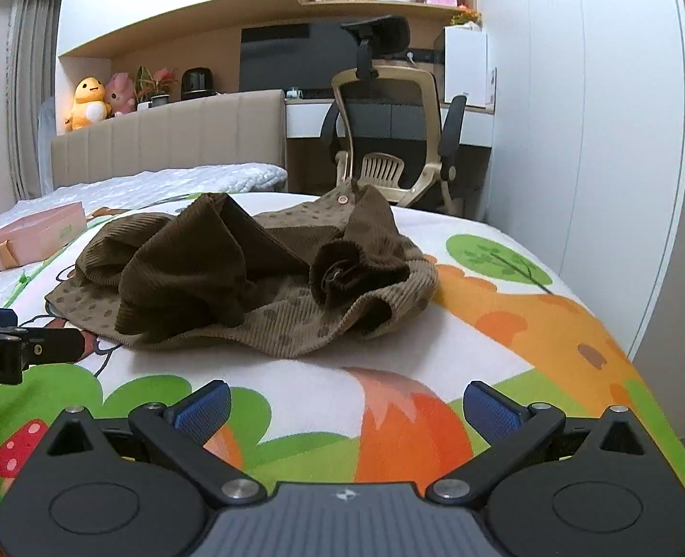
the point at (167, 294)-the point at (490, 121) closer to camera	The point at (167, 294).
the point at (307, 156)-the point at (402, 364) closer to camera	The point at (402, 364).
the point at (300, 240)-the point at (487, 71) closer to camera	The point at (300, 240).
the point at (167, 294) to the point at (307, 156) dist	1.559 m.
straight-line distance the point at (487, 71) to the point at (300, 240)	1.549 m.
distance from the point at (490, 121) to the point at (177, 372)	1.599 m.
distance camera to the point at (177, 372)	0.227 m.
